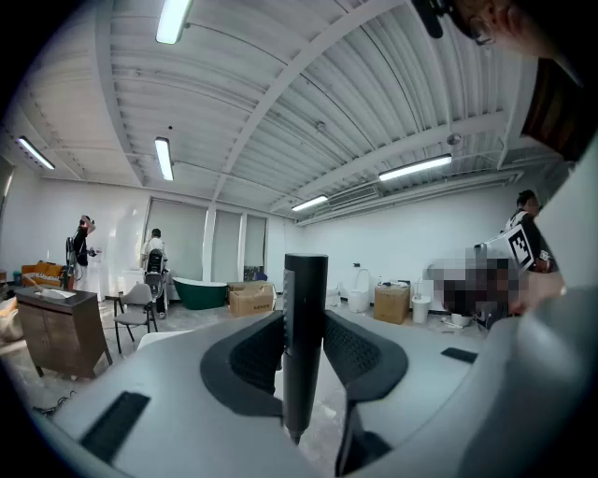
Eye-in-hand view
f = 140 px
what depth is pixel x=320, y=162 at
1) 2.40 metres
2) 4.14 metres
1) 2.40 metres
If I'm looking through this camera, how far away is pixel x=258, y=207?
1) 4.28 metres
2) 15.92 metres
3) 6.63 metres
4) 10.27 metres
1) 4.28 metres
how far pixel x=359, y=198 from pixel x=329, y=123
1) 2.94 metres
2) 2.01 metres
2) 2.01 metres
Pixel x=329, y=123 is how far from the camera?
1) 1.55 metres
2) 0.96 metres
1) 1.55 metres
Figure out whether pixel x=233, y=208 or pixel x=359, y=198 is nearer the camera.
1) pixel x=233, y=208
2) pixel x=359, y=198
2) pixel x=359, y=198
